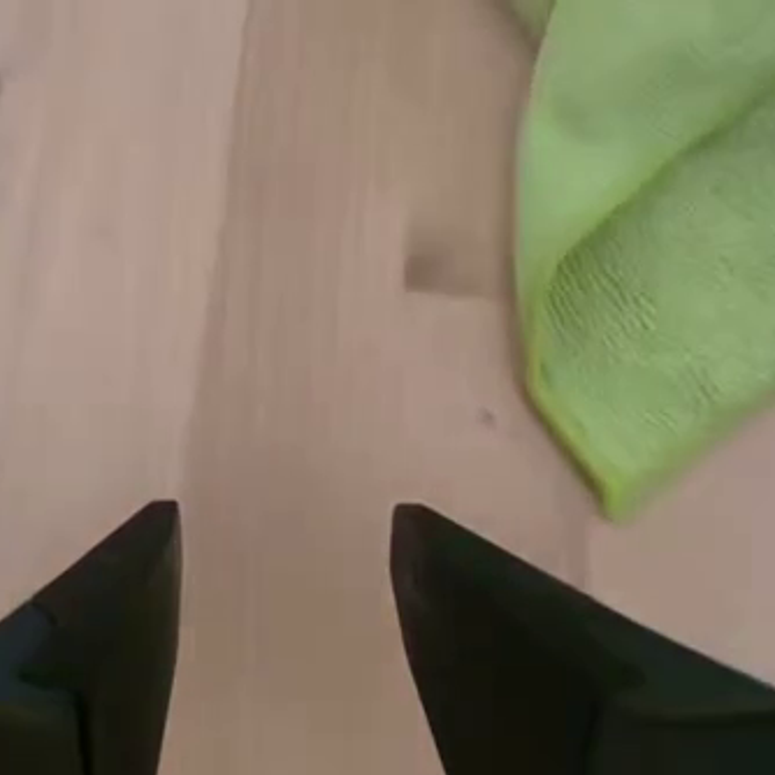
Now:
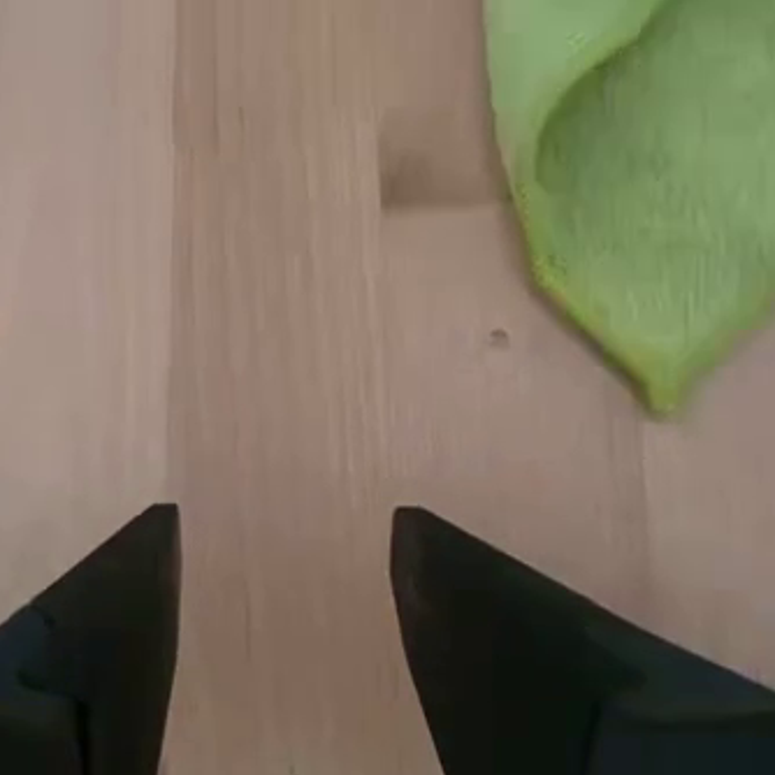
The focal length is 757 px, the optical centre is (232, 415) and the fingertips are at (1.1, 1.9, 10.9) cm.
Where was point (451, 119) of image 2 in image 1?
[474, 223]
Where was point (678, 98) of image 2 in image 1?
[668, 250]
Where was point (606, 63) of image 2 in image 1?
[618, 211]
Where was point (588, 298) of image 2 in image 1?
[567, 405]
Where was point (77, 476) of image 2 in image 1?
[101, 474]
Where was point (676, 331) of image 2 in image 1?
[633, 442]
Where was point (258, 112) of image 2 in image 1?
[309, 180]
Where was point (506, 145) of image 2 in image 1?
[521, 258]
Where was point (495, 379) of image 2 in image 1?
[481, 451]
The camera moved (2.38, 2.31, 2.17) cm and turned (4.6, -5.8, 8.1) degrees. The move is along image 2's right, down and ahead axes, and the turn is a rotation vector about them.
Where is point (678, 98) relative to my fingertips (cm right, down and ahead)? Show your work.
In image 1: (668, 250)
Lens distortion: small
Without the rotation = (668, 250) rotated by (-4.6, 5.8, -8.1) degrees = (742, 236)
Parallax in y = 236 - 98 = 138 px
Pixels from centre = 236 - 415 = -179 px
Depth = (focal length × move down - pixels from centre × move ahead) / parallax = (757 × 2.31 - (-179) × 2.17) / 138 = (1748.67 - (-388.43)) / 138 = 2137.1 / 138 = 15.5 cm
Right of the camera ≈ 9.3 cm
Down from the camera ≈ -6.6 cm
Offset = (right, down, depth) - fingertips = (9.3, -6.6, 15.5) - (1.1, 1.9, 10.9) = (8.2, -8.5, 4.6) cm
Between the fingers? no
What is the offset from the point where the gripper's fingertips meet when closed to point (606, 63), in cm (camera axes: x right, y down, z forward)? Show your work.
In image 1: (618, 211)
Lens distortion: small
Without the rotation = (618, 211) rotated by (-4.6, 5.8, -8.1) degrees = (680, 206)
Parallax in y = 206 - 63 = 143 px
Pixels from centre = 206 - 415 = -209 px
Depth = (focal length × move down - pixels from centre × move ahead) / parallax = (757 × 2.31 - (-209) × 2.17) / 143 = (1748.67 - (-453.53)) / 143 = 2202.2 / 143 = 15.4 cm
Right of the camera = (x - centre x) × depth / focal length = (606 - 232) × 15.4 / 757 = 7.6 cm
Down from the camera = (y - centre y) × depth / focal length = (63 - 415) × 15.4 / 757 = -7.2 cm
Offset = (right, down, depth) - fingertips = (7.6, -7.2, 15.4) - (1.1, 1.9, 10.9) = (6.5, -9.1, 4.5) cm
Between the fingers? no
